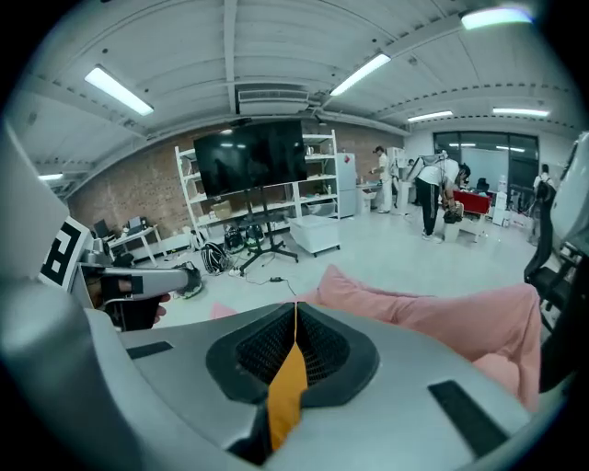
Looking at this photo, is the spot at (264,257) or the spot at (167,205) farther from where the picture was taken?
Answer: spot at (167,205)
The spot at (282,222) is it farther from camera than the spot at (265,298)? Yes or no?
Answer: Yes.
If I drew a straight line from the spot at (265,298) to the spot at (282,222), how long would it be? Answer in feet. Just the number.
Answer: 6.1
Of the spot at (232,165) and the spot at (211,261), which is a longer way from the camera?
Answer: spot at (211,261)
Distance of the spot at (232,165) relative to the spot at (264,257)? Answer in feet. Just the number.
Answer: 4.2
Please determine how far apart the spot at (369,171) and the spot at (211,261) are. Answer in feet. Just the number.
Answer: 14.0
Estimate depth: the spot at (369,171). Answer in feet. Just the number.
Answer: 11.4
